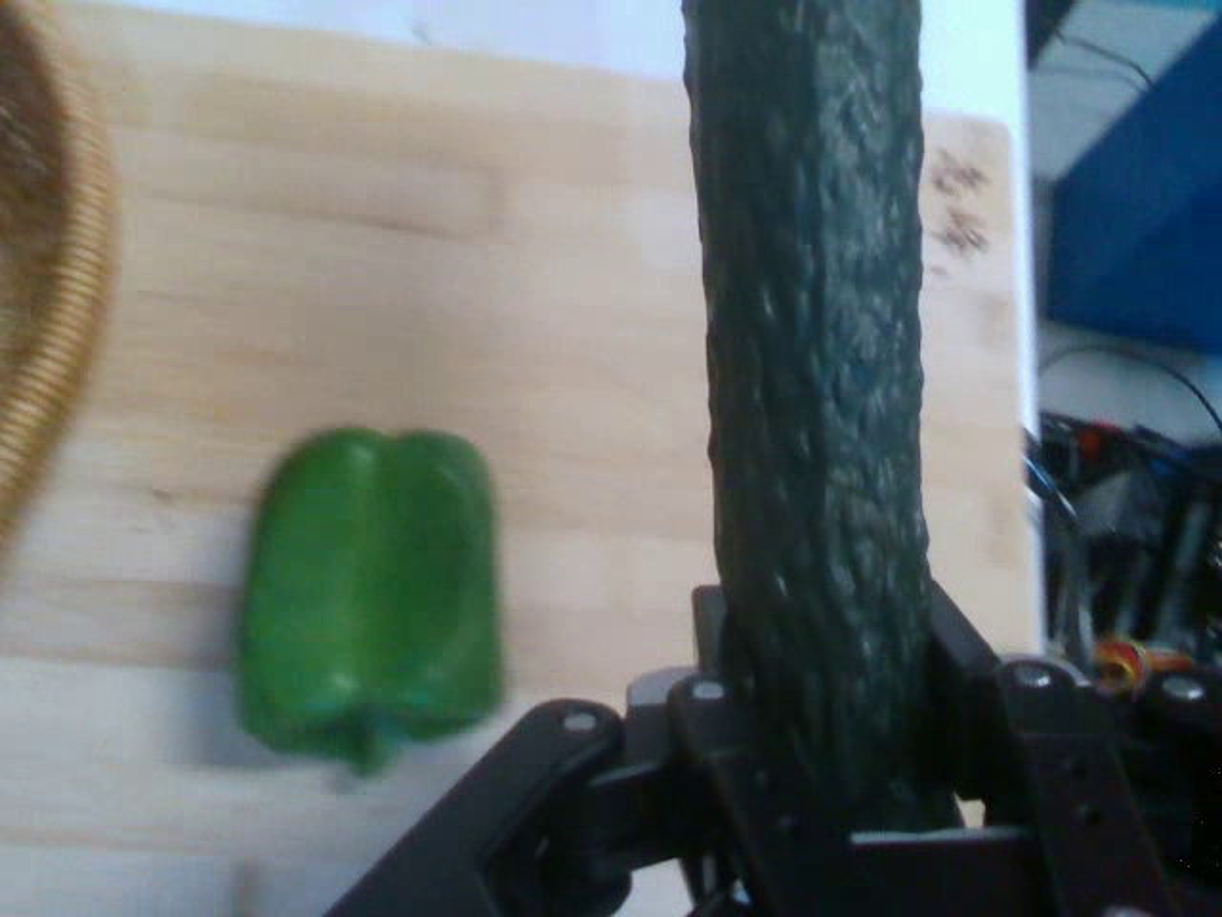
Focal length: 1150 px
Q1. If x runs from the photo's left edge rightward, is the green bell pepper near column 375, row 585's x minus the long dark green cucumber near column 816, row 383's x positive?
[1] no
[2] yes
A1. 1

Q2. A helper must lay a rope straight from the camera to one object. Which requires the shortest rope, the long dark green cucumber near column 816, row 383 or the green bell pepper near column 375, row 585?
[1] the green bell pepper
[2] the long dark green cucumber
A2. 2

Q3. Listing the green bell pepper near column 375, row 585 and the long dark green cucumber near column 816, row 383 by position from left to right, someone accidentally reversed the order. Which ended up first, the long dark green cucumber near column 816, row 383 or the green bell pepper near column 375, row 585?
[1] the long dark green cucumber
[2] the green bell pepper
A3. 1

Q4. If both were the same real size, which would look bigger in the photo: the long dark green cucumber near column 816, row 383 or the green bell pepper near column 375, row 585?
[1] the green bell pepper
[2] the long dark green cucumber
A4. 2

